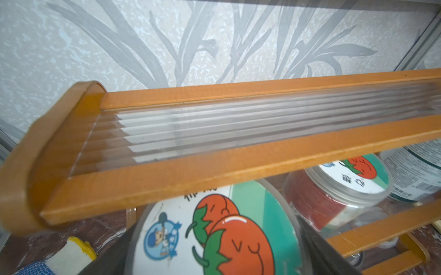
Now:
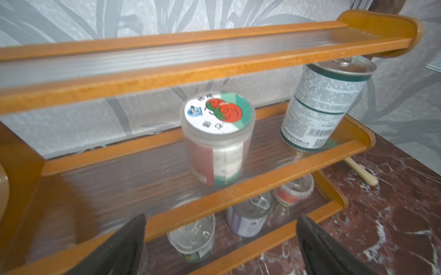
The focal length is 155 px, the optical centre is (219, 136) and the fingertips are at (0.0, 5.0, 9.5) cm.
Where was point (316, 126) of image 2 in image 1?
[430, 182]
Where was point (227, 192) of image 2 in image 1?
[335, 241]
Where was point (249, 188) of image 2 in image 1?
[359, 241]
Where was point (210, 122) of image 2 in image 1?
[350, 177]
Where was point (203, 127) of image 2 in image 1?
[345, 182]
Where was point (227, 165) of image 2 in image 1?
[349, 218]
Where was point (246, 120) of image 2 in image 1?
[385, 178]
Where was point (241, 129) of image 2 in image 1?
[386, 189]
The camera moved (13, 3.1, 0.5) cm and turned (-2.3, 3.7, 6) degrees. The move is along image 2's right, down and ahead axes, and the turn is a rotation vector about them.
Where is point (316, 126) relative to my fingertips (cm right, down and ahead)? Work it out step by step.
Match in image 1: (430, 182)
Lens distortion: small
Corrected for the turn = (430, 182) rotated by (2.3, -3.7, -6) degrees = (405, 152)
Parallax in x = 405 − 316 = 89 px
Pixels from centre = 405 − 219 = 186 px
Depth = (focal length × move right − pixels from centre × move ahead) / parallax = (155 × 13 − 186 × 0.5) / 89 = (2015 − 93) / 89 = 1922 / 89 = 21.6 cm
Right of the camera = (x − centre x) × depth / focal length = (316 − 219) × 21.6 / 155 = 13.5 cm
Down from the camera = (y − centre y) × depth / focal length = (126 − 136) × 21.6 / 155 = -1.4 cm
Offset = (right, down, depth) − fingertips = (13.5, -1.4, 21.6) − (0.0, 5.0, 9.5) = (13.5, -6.4, 12.1) cm
Between the fingers? no
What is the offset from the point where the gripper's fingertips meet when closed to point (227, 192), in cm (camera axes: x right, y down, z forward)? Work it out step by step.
Match in image 1: (335, 241)
Lens distortion: small
Corrected for the turn = (335, 241) rotated by (2.3, -3.7, -6) degrees = (327, 217)
Parallax in x = 327 − 227 = 100 px
Pixels from centre = 327 − 219 = 108 px
Depth = (focal length × move right − pixels from centre × move ahead) / parallax = (155 × 13 − 108 × 0.5) / 100 = (2015 − 54) / 100 = 1961 / 100 = 19.6 cm
Right of the camera ≈ 1.0 cm
Down from the camera ≈ 6.6 cm
Offset = (right, down, depth) − fingertips = (1.0, 6.6, 19.6) − (0.0, 5.0, 9.5) = (1.0, 1.6, 10.1) cm
Between the fingers? no
